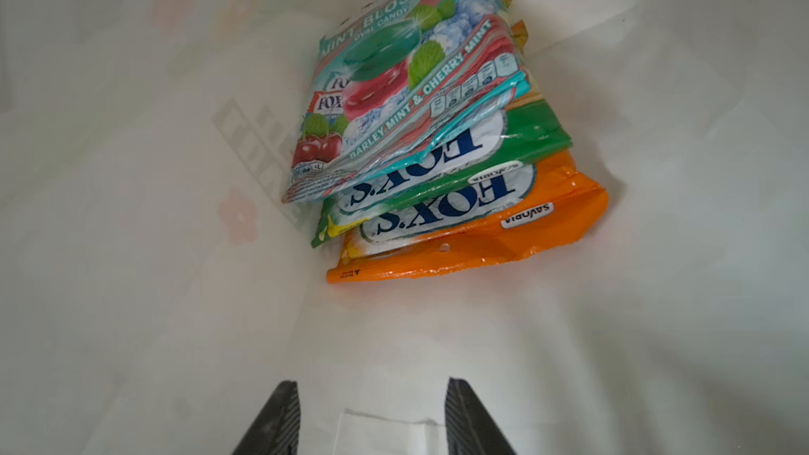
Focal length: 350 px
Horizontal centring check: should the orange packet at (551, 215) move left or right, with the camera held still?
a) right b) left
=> b
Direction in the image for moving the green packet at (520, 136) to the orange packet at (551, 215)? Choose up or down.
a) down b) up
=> a
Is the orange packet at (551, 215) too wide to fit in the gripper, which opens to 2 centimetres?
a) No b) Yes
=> b
